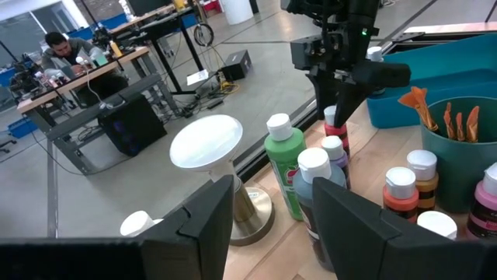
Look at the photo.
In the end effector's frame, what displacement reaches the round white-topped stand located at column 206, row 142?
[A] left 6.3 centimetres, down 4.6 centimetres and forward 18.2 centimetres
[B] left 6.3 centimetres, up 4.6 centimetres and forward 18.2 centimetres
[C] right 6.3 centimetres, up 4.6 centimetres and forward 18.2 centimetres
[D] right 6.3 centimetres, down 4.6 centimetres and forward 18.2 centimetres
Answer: [A]
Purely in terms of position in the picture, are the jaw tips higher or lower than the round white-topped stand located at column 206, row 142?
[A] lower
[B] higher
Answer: [A]
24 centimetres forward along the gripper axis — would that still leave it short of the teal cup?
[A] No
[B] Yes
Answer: [A]
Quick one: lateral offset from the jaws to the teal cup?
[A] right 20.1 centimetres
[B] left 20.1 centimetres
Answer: [A]
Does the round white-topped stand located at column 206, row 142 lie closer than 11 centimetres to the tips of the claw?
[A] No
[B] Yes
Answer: [A]
